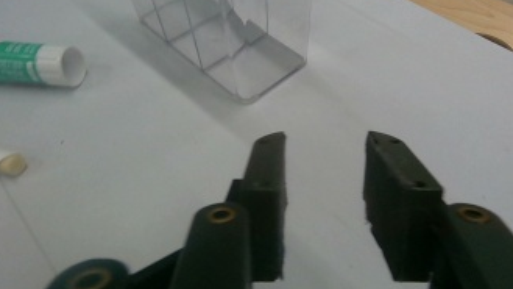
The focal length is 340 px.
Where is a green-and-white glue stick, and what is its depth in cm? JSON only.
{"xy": [3, 61], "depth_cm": 19.6}
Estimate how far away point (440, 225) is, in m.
0.070
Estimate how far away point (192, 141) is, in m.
0.193
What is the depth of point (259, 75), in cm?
20.1
